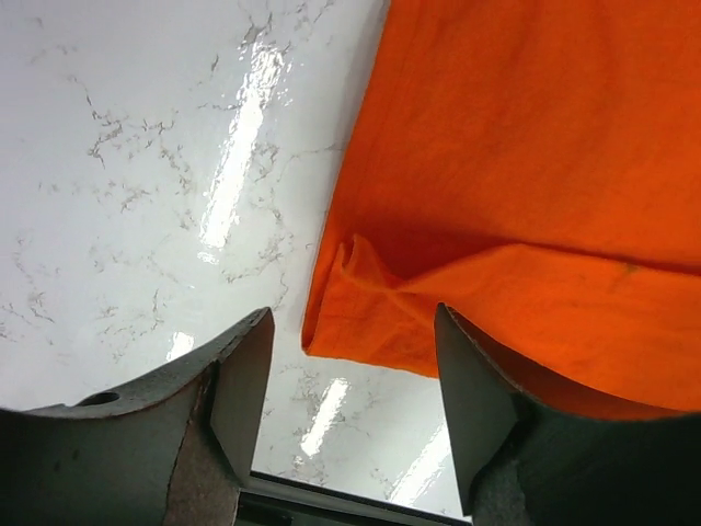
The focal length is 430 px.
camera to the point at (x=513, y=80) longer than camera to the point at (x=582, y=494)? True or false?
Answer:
True
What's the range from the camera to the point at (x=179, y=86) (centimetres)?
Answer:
20.4
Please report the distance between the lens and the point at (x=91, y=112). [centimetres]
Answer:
20.7
